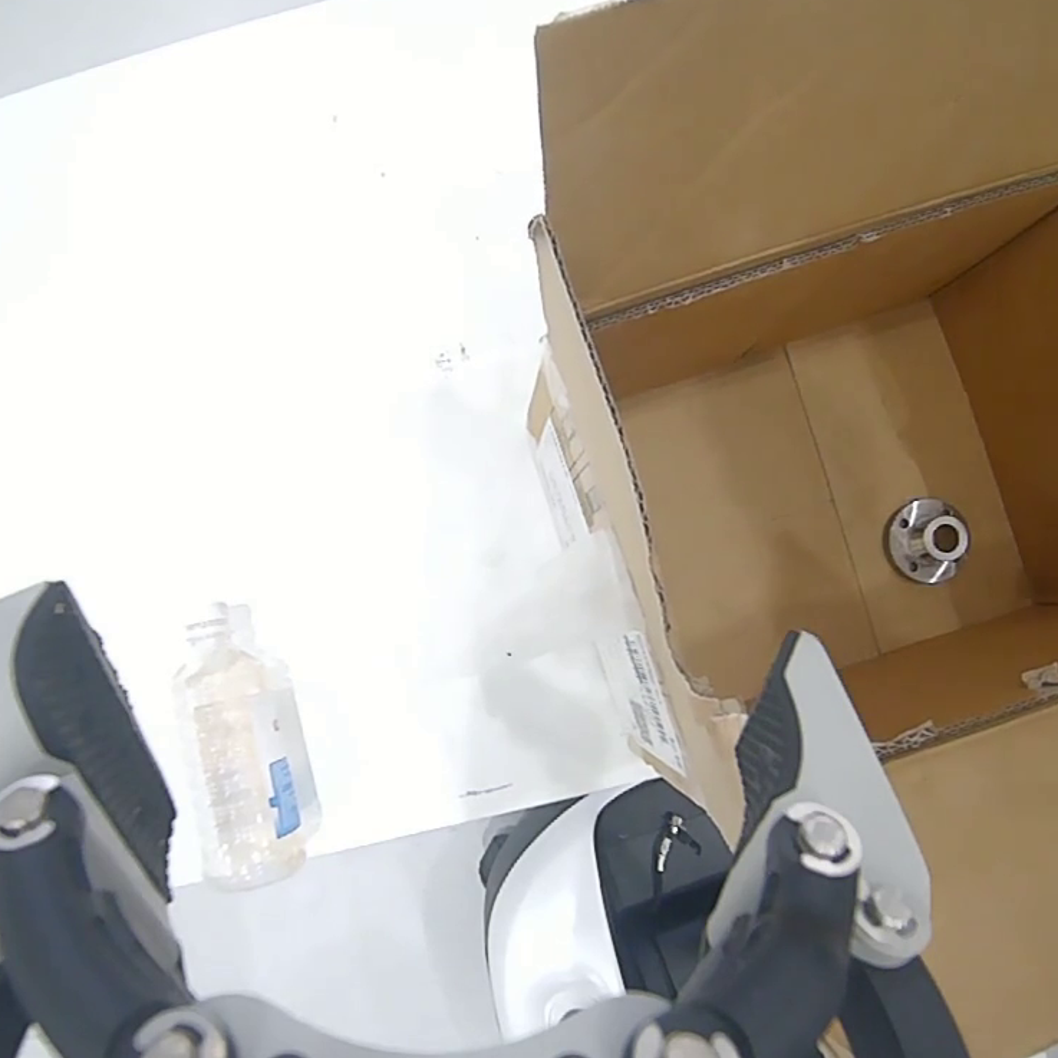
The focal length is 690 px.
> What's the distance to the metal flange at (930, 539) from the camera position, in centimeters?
About 43.7 centimeters
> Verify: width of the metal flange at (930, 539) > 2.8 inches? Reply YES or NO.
NO
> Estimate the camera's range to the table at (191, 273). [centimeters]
About 48.2 centimeters
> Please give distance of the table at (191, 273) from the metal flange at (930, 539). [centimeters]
About 53.5 centimeters
